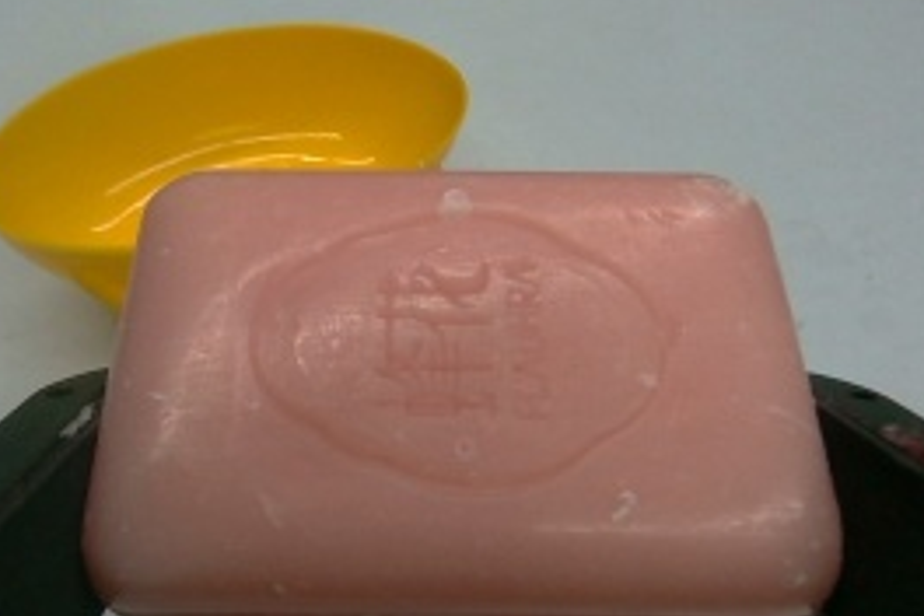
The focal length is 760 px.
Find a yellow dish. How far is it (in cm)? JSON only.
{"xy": [267, 96], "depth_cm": 22.7}
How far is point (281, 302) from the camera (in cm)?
8.0
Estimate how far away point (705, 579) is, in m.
0.070
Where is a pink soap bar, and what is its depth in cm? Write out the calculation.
Location: (460, 425)
Edge pixels: (111, 397), (811, 404)
Span in the image = sqrt((811 - 111)**2 + (404 - 397)**2) = 700 px
Physical span ~ 7.1 cm
Depth = focal length * physical span / span in the image = 760 * 7.1 / 700 = 7.7 cm
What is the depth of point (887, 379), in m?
0.227
